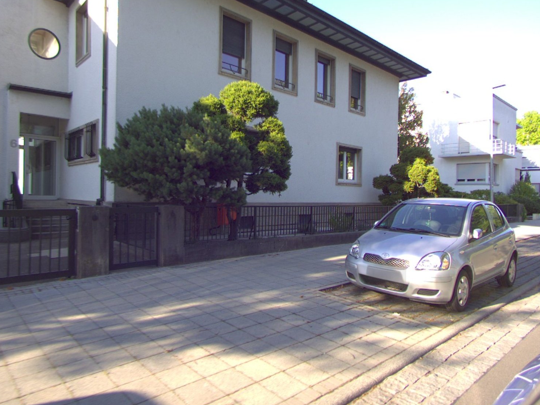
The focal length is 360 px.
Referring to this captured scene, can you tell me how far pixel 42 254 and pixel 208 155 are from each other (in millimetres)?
4268

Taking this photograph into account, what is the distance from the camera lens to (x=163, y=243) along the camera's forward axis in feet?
22.0

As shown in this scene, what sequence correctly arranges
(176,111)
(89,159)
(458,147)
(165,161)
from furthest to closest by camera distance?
1. (458,147)
2. (89,159)
3. (176,111)
4. (165,161)

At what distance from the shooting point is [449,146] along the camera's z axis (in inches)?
1291

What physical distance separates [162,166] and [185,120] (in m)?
1.38

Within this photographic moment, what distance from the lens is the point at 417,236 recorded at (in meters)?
5.52

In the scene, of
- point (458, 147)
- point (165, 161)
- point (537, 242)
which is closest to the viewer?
point (165, 161)

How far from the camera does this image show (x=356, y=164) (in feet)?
56.3

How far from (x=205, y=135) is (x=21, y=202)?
20.1ft

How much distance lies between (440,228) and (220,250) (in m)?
4.10

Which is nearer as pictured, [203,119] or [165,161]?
[165,161]

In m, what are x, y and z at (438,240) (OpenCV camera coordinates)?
(2.29, 0.50, 5.27)

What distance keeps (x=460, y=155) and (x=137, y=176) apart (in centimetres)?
3145

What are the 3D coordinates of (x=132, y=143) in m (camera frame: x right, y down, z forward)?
(-2.59, -1.08, 6.65)

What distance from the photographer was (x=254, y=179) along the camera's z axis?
8.51m

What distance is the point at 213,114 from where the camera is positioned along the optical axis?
27.9 ft

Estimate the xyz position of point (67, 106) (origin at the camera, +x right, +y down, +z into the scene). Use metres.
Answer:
(-6.80, -3.11, 11.60)

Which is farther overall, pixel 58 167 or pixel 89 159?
pixel 58 167

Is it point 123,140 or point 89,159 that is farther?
point 89,159

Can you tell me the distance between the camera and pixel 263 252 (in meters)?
8.50

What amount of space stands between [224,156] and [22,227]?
242 inches

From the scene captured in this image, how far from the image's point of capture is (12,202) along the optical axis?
9331mm

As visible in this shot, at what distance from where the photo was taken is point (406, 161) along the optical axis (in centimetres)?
1634
